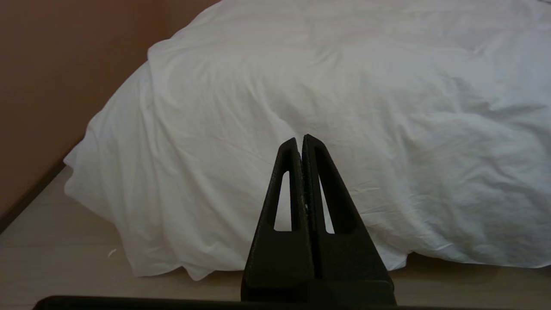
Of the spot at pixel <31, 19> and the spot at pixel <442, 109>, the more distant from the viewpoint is the spot at pixel <31, 19>.
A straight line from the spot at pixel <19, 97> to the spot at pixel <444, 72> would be 1454 millimetres long.
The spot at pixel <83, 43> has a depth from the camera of 1475 millimetres.
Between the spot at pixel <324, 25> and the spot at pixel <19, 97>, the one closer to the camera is the spot at pixel <324, 25>.
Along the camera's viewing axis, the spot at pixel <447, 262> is 838 millimetres out.
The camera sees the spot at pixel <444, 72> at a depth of 511 millimetres.
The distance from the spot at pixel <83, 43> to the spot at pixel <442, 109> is 1721 millimetres.
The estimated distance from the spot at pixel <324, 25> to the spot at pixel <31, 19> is 1248 millimetres.
